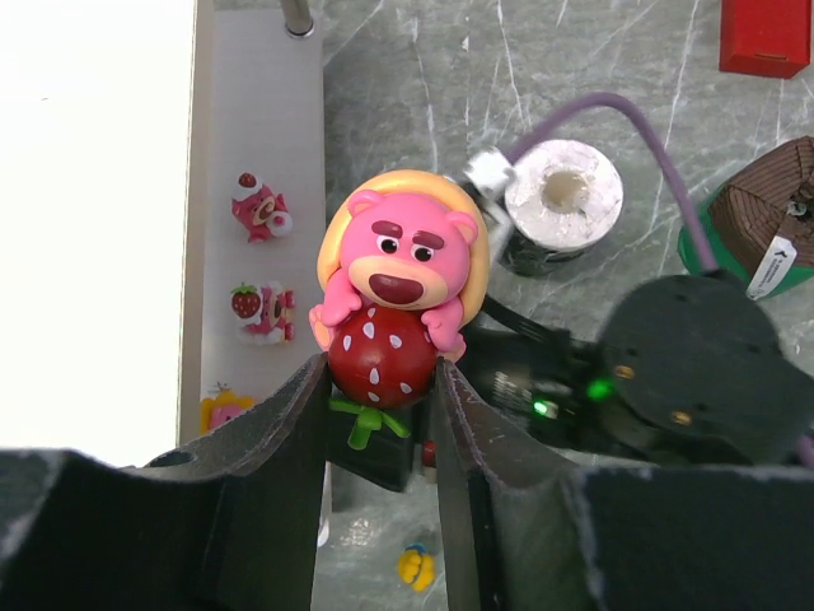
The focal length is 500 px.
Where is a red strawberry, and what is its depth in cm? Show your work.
Location: (247, 302)
Endpoints: (246, 285), (246, 318)
Span in pixels = 318 - 285 = 33 px
True span: about 2.9 cm
Depth = focal length * true span / span in pixels = 500 * 2.9 / 33 = 43.9 cm
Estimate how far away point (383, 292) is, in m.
0.132
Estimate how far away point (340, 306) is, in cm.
13.9
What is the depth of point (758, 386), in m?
0.157
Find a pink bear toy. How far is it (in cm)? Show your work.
Location: (261, 210)
Endpoints: (245, 173), (270, 236)
Span in pixels = sqrt((270 - 245)^2 + (236 - 173)^2) = 68 px
True span: about 6.0 cm
Depth = focal length * true span / span in pixels = 500 * 6.0 / 68 = 44.1 cm
